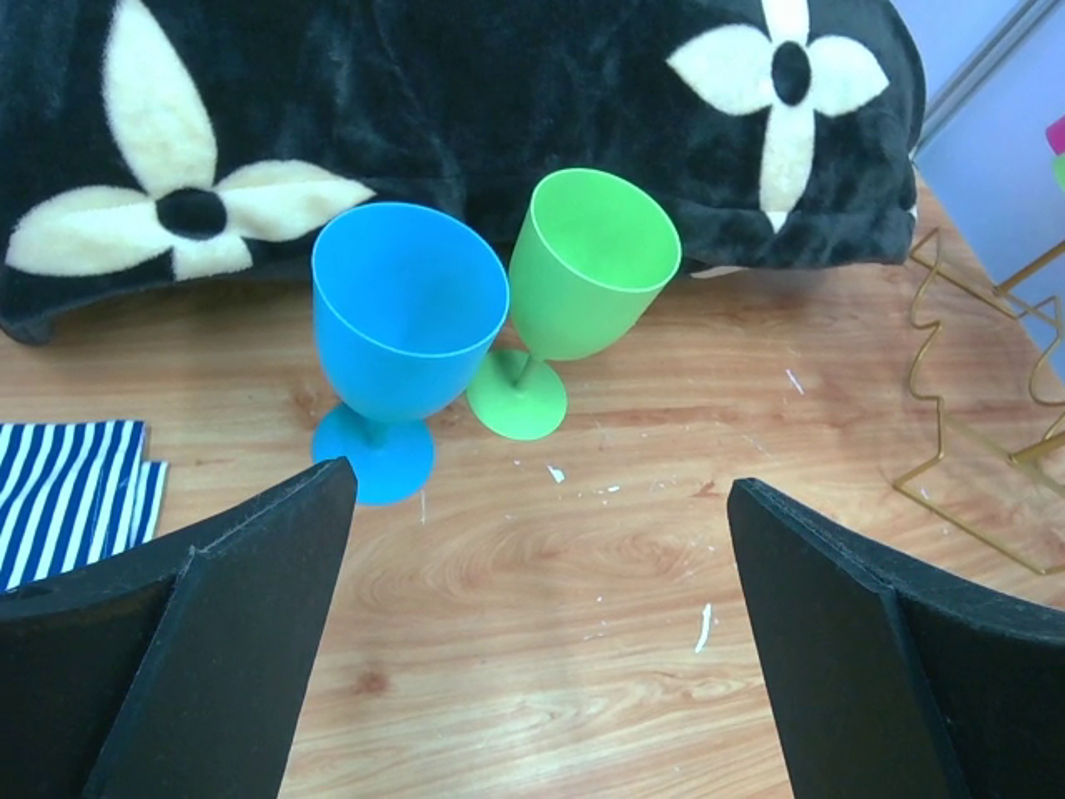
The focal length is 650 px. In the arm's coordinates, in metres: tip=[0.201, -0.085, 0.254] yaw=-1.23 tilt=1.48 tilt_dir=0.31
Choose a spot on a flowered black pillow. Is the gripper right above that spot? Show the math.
Flowered black pillow: pixel (187, 137)
Spot straight below the gripper: (398, 688)
Gap right in the image ≈ -0.147 m
Gap up in the image ≈ 0.199 m
Image right, in the arm's axes = (cos(yaw), sin(yaw)) = (cos(-1.23), sin(-1.23)) = (0.334, -0.942)
Image up, in the arm's axes = (-sin(yaw), cos(yaw)) = (0.942, 0.334)
Move = gap right × image right + gap up × image up = -0.147 × (0.334, -0.942) + 0.199 × (0.942, 0.334) = (0.138, 0.205) m
Target = tip + move = (0.201, -0.085) + (0.138, 0.205) = (0.339, 0.120) m
Distance to move = √(0.138² + 0.205²) = 0.247 m
Lined up (within 0.02 m)? 0.247 ≥ 0.02, so no
